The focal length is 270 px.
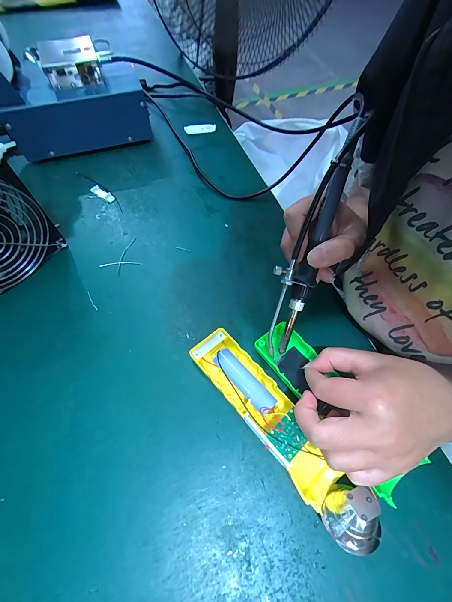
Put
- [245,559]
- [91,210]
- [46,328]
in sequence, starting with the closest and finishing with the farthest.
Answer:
[245,559], [46,328], [91,210]

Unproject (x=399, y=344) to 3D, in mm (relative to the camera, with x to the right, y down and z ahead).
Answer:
(163, 41, 247)

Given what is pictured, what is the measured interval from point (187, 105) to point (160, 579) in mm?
602

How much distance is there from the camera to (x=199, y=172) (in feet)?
1.299

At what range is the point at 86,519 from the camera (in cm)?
20.3

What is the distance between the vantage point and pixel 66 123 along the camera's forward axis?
387 mm

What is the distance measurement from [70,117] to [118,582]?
1.678 ft

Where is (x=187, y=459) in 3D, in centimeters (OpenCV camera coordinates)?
(-3.3, 13.8, 22.6)

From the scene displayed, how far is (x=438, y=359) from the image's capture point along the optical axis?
225 millimetres

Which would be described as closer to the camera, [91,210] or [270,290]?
[270,290]

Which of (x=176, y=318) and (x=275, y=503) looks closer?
(x=275, y=503)

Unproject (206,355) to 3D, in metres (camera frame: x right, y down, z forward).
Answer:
(-0.019, 0.054, 0.258)

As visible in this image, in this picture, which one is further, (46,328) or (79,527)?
(46,328)

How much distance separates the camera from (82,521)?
20.3 cm

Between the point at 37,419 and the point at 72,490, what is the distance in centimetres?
6.8

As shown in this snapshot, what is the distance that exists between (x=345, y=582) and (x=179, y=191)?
1.430 ft

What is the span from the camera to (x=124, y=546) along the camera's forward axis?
0.648 feet

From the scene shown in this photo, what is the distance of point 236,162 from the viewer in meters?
0.409

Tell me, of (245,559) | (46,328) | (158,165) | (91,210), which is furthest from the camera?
(158,165)

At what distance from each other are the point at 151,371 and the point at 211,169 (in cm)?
30.4

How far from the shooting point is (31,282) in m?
0.301

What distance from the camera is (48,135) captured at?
1.314 ft

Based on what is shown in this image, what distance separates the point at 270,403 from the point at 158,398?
0.107 m
